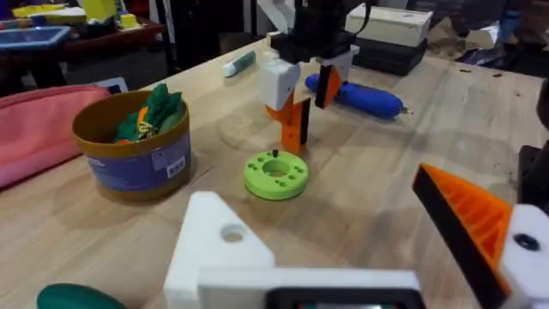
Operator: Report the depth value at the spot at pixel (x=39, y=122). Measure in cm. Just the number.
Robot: 44.6
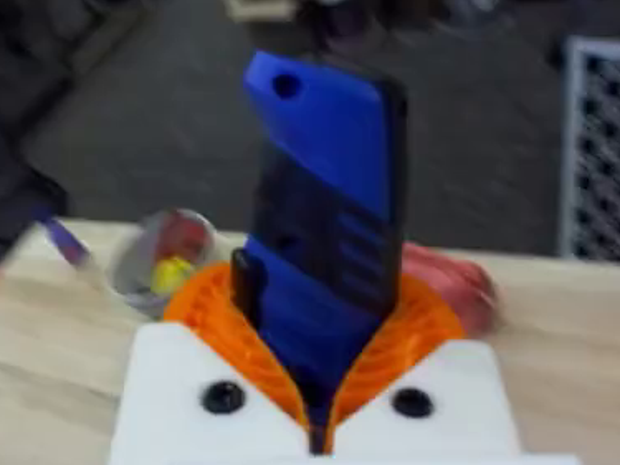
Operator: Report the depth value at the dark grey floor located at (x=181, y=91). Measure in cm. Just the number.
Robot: 356.7
